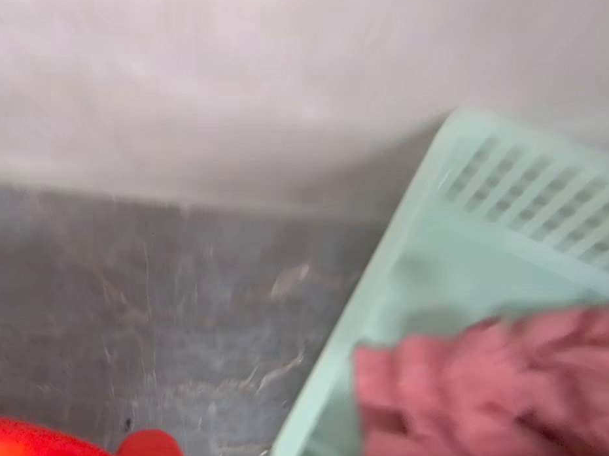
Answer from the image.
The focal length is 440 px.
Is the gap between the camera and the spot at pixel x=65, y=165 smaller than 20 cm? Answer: Nope.
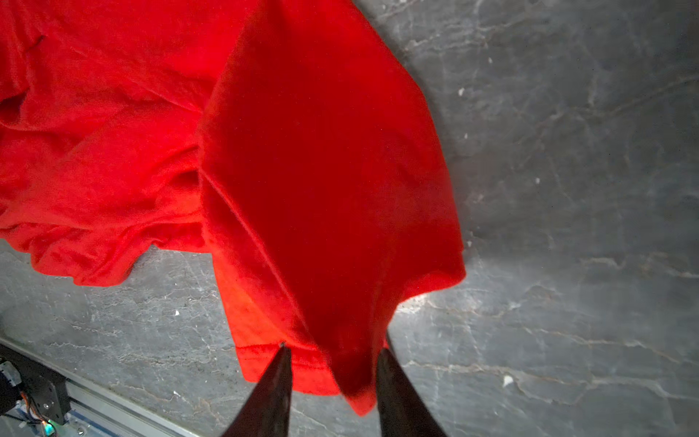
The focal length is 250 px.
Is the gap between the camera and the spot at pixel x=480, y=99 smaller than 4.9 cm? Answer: Nope.
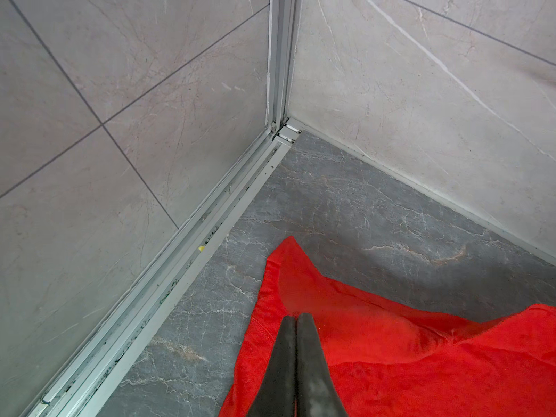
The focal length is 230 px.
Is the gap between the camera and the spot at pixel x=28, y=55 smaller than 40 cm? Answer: Yep.
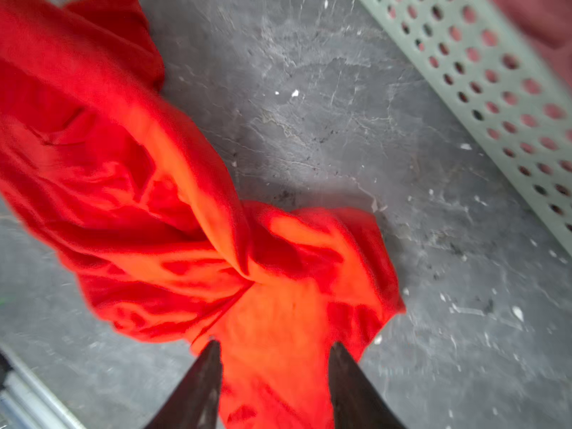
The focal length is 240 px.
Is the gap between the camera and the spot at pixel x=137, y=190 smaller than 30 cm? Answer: Yep.
